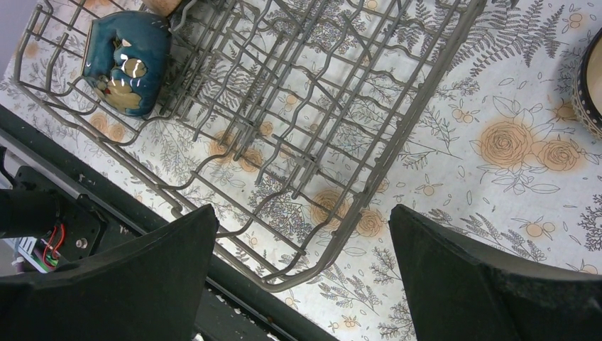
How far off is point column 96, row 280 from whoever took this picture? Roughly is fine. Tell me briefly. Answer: Relative to the camera, point column 96, row 280 sits at a depth of 0.06 metres.
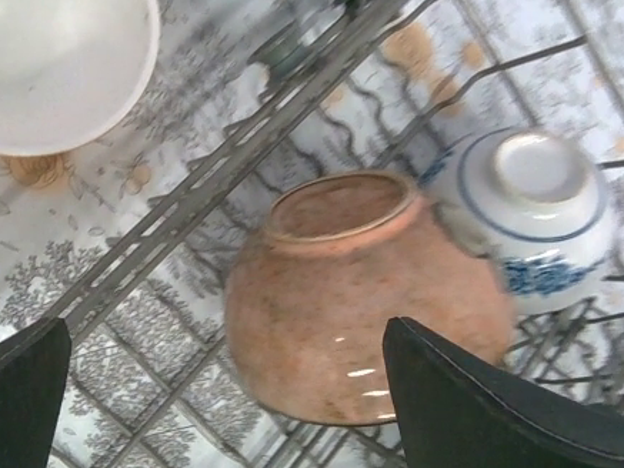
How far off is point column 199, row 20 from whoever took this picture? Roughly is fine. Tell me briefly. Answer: Relative to the camera, point column 199, row 20 sits at a depth of 0.33 metres.
